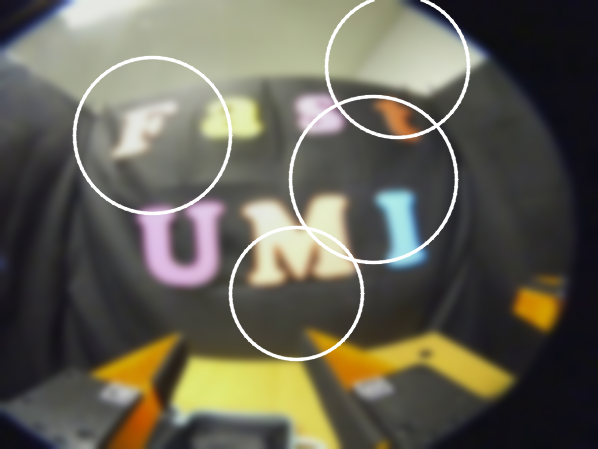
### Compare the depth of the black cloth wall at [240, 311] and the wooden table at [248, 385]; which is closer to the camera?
the wooden table

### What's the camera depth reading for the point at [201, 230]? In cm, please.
approx. 65.2 centimeters

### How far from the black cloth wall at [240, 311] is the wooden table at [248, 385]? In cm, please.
approx. 28.3 centimeters

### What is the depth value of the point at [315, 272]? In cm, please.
approx. 70.6 centimeters

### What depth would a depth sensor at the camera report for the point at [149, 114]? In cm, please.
approx. 66.9 centimeters

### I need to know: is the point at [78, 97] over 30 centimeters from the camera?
yes

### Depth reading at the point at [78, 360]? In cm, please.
approx. 42.8 centimeters

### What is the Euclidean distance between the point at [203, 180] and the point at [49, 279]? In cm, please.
approx. 77.9 centimeters

